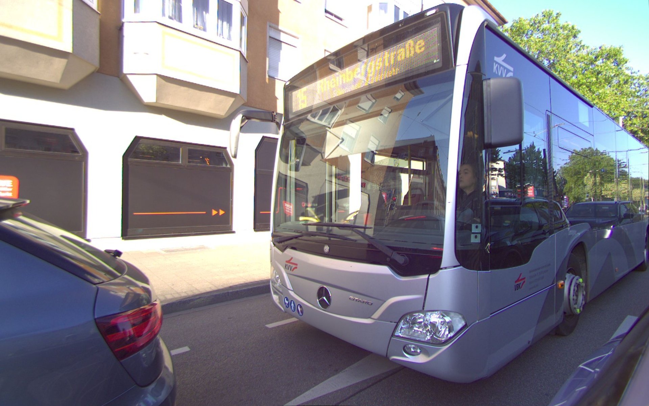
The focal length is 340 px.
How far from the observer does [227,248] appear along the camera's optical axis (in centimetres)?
881

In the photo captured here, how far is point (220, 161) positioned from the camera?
10504mm

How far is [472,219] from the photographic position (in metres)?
2.46

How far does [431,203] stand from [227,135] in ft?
27.6

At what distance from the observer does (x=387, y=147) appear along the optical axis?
10.4 feet

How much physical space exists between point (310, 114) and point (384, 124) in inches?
36.0

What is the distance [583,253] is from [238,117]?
455cm

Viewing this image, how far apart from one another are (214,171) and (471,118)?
28.0 ft

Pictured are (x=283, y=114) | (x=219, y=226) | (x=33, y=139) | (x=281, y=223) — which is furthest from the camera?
(x=219, y=226)

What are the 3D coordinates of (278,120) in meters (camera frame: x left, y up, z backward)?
(0.51, 0.92, -4.11)

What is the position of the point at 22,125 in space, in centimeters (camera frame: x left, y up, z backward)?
(614, 145, -691)

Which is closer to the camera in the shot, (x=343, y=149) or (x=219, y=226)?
(x=343, y=149)

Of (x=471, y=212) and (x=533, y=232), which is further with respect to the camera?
(x=533, y=232)

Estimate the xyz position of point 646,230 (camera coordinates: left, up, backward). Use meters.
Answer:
(-6.88, -0.64, -7.06)

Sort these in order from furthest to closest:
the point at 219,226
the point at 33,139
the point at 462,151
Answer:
the point at 219,226, the point at 33,139, the point at 462,151

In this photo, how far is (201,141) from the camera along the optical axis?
9.34 metres

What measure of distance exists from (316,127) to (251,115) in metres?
0.78

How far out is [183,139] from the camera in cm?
906

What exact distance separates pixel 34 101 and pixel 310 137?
6505 millimetres

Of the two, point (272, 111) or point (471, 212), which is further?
point (272, 111)

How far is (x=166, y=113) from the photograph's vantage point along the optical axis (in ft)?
28.7

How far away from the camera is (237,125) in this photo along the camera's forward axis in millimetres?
3882

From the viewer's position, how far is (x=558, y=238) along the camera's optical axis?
3376 mm
